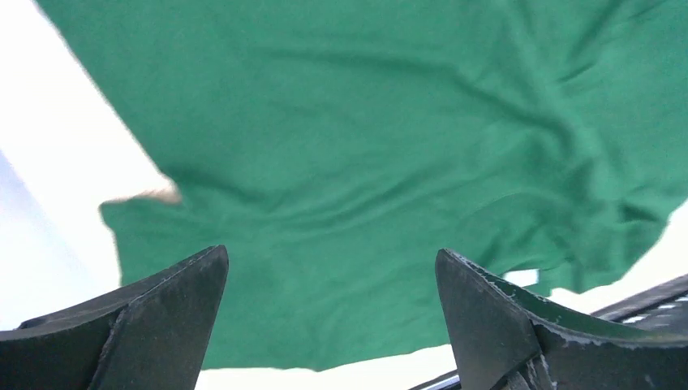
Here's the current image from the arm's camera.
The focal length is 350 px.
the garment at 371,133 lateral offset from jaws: 2.7 centimeters right
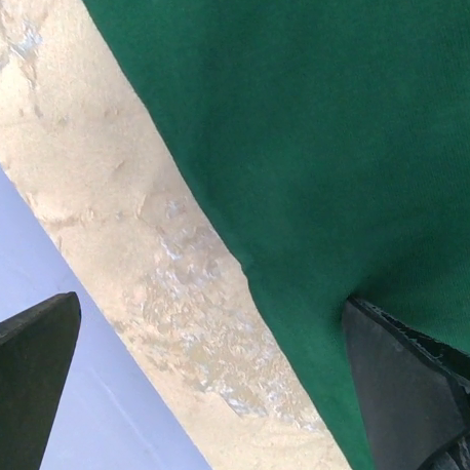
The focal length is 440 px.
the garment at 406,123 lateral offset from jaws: 5.0 centimeters right
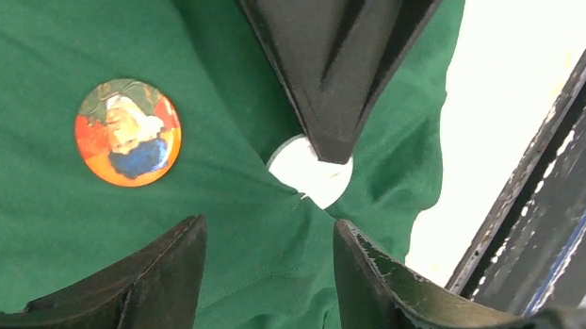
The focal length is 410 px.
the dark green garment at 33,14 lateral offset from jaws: 9.5 centimeters left
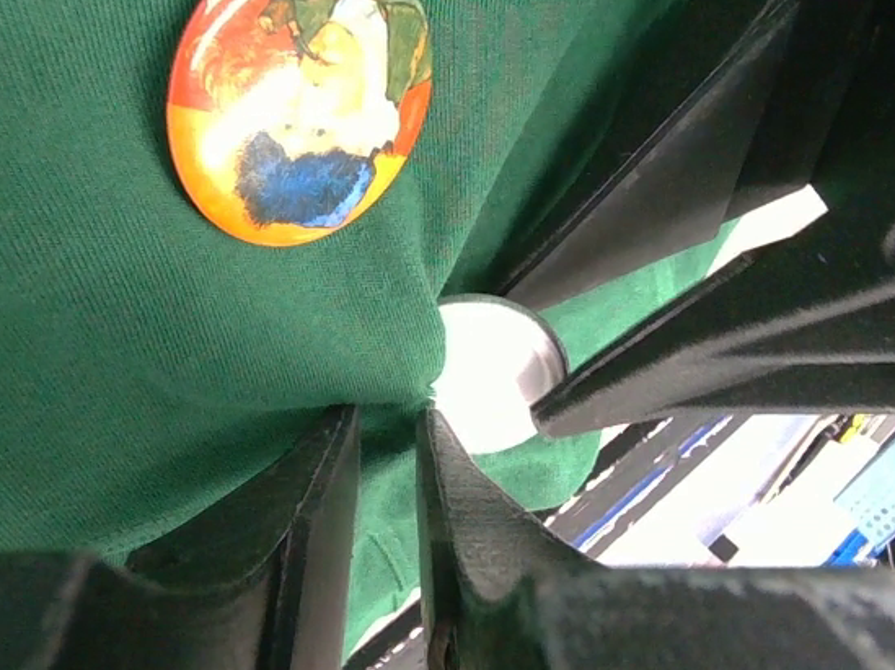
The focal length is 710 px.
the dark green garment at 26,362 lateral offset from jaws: 4.6 centimeters left
